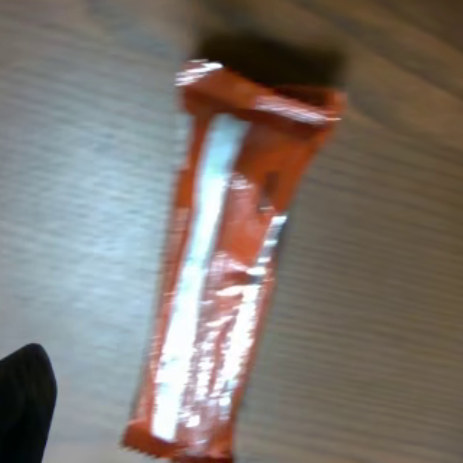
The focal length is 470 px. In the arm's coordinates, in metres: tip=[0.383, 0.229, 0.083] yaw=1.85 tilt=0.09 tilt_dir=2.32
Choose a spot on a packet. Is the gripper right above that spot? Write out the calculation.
Packet: at (260, 126)
Spot straight below the gripper: (259, 234)
Error right in the image ≈ 0.001 m
Error up in the image ≈ 0.035 m
Image right, in the arm's axes = (cos(yaw), sin(yaw)) = (cos(1.85), sin(1.85)) = (-0.276, 0.961)
Image up, in the arm's axes = (-sin(yaw), cos(yaw)) = (-0.961, -0.276)
Move = error right · image right + error up · image up = 0.001 · (-0.276, 0.961) + 0.035 · (-0.961, -0.276) = (-0.034, -0.009) m
New position = tip + move = (0.383, 0.229) + (-0.034, -0.009) = (0.349, 0.220) m
Length of the move = √((-0.034)² + (-0.009)²) = 0.035 m
Lined up (within 0.02 m)? 0.035 ≥ 0.02, so no
